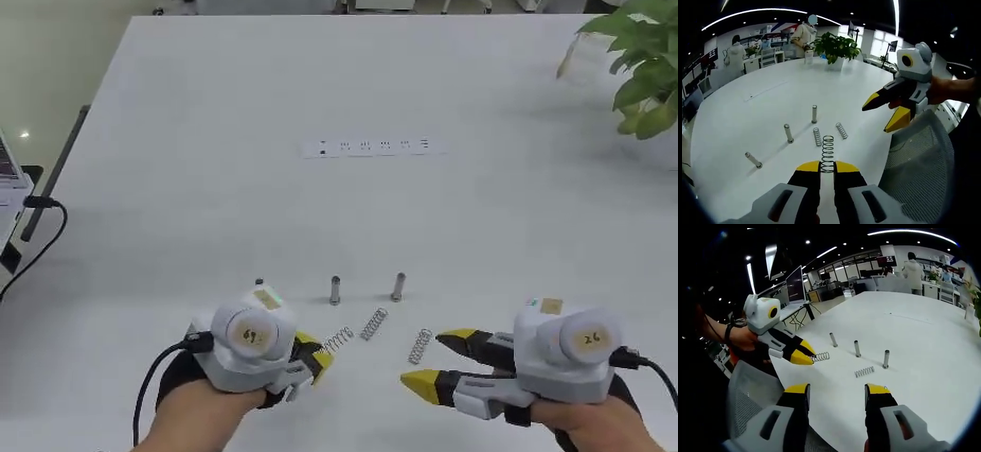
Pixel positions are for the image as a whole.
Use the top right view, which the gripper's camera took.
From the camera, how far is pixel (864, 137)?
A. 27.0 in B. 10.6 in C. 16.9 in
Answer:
B
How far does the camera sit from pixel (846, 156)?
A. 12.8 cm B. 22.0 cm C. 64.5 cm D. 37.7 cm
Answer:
B
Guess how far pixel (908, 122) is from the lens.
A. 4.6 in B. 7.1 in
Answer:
A
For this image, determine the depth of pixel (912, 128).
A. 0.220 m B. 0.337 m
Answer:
A
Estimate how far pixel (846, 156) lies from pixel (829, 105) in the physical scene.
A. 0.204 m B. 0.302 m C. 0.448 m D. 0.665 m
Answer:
A
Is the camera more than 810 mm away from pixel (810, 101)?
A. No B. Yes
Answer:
A
